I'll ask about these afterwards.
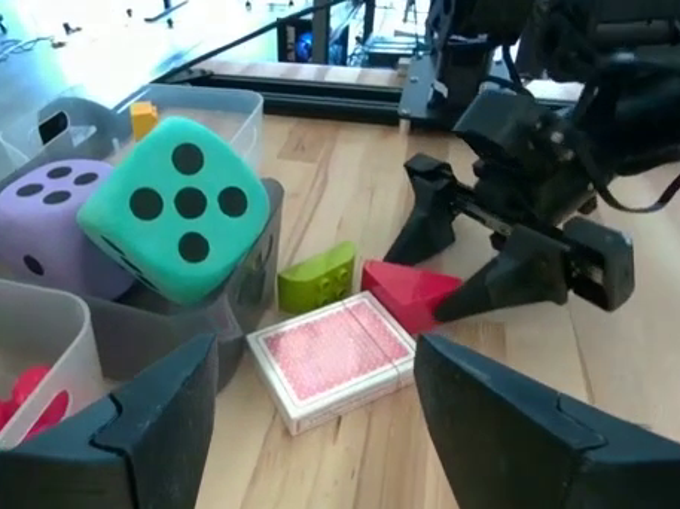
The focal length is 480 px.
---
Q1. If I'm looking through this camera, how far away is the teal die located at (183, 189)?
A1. 242 millimetres

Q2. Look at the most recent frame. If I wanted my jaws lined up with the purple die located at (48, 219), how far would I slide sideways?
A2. 150 millimetres left

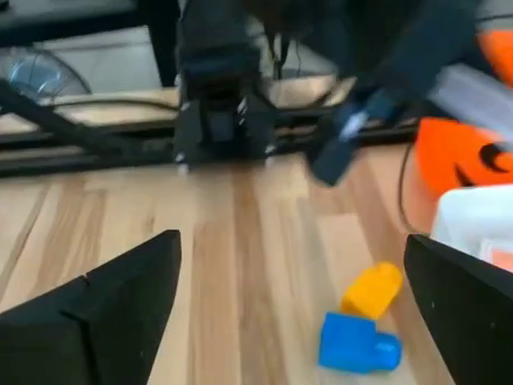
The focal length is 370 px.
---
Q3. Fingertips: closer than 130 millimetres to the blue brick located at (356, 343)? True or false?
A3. false

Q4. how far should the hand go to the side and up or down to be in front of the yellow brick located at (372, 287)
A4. 81 millimetres right and 128 millimetres down

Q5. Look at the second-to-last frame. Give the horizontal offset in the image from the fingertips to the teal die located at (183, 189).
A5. 59 millimetres left

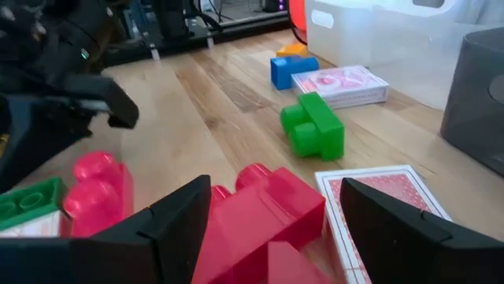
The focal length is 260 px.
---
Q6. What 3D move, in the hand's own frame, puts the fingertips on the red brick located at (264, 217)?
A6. 4 millimetres left, 29 millimetres down and 18 millimetres forward

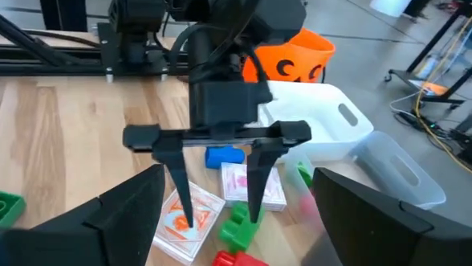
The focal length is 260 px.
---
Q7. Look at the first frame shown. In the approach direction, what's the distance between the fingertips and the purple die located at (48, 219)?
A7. 184 millimetres

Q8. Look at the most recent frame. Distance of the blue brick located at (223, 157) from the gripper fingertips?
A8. 286 millimetres

